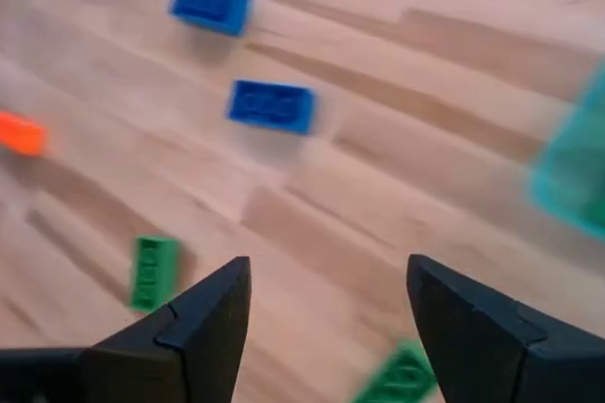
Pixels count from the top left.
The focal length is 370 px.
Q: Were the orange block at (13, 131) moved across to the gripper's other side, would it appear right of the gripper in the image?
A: Yes
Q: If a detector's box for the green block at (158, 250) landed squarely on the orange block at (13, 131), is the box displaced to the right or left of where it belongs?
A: Left
